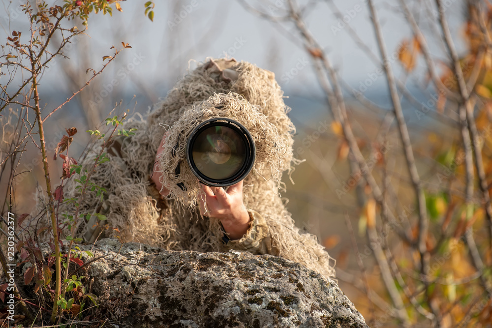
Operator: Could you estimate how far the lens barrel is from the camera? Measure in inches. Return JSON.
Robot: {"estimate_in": 36.0}
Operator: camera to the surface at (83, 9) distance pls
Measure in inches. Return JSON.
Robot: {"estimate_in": 33.2}
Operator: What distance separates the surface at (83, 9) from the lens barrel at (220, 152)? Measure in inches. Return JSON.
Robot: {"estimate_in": 12.4}
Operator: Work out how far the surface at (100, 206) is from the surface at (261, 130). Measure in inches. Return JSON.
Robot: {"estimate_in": 13.9}
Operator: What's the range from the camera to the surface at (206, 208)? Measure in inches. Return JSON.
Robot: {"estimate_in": 38.0}
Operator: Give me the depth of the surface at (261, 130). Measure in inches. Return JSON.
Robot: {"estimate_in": 37.3}
